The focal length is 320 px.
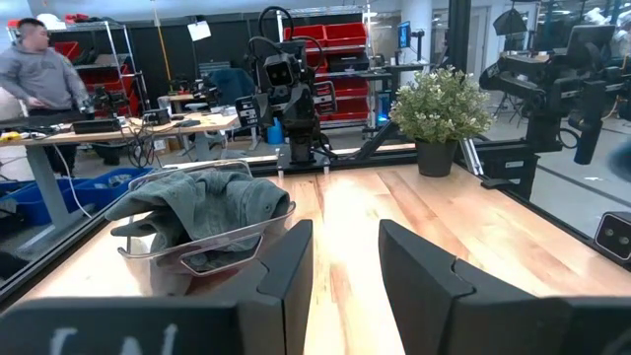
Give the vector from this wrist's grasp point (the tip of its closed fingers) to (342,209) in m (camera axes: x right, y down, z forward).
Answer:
(0.033, 0.031, 0.451)

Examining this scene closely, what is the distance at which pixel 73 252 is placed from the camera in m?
0.490

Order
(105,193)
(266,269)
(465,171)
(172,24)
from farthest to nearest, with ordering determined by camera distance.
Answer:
(172,24)
(105,193)
(465,171)
(266,269)

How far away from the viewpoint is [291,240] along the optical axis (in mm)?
88

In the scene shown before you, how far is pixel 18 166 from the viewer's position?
3.162m

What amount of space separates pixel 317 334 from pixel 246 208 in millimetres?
152

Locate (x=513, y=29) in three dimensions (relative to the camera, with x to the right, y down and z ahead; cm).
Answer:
(218.8, -170.1, 354.3)

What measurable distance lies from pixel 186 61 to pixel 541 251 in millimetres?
4456

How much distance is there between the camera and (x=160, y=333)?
0.035 metres

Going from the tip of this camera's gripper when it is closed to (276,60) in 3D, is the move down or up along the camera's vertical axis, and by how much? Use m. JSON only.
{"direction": "up", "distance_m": 0.231}

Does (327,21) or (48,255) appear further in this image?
(327,21)

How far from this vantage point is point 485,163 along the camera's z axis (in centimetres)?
79.7

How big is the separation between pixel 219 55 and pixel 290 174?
3.873 meters

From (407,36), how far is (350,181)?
12.841 feet

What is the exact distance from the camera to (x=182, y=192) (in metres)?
0.329

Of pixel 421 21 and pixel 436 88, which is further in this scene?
pixel 421 21

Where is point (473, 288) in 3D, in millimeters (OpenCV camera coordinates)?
(30, 21, 60)

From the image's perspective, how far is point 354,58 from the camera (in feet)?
13.517

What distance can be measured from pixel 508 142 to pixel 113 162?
4.063 meters

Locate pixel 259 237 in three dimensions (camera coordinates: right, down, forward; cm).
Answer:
(-6.5, 6.3, 35.5)

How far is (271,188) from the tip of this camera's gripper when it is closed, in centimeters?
25.7

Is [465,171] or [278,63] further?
[465,171]

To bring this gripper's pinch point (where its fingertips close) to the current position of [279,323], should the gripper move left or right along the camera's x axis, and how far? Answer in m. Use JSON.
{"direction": "left", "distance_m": 0.017}

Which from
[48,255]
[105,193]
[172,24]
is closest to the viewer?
[48,255]

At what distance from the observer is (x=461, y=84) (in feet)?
2.047

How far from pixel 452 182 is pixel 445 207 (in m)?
0.126

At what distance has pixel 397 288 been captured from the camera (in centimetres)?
8.6
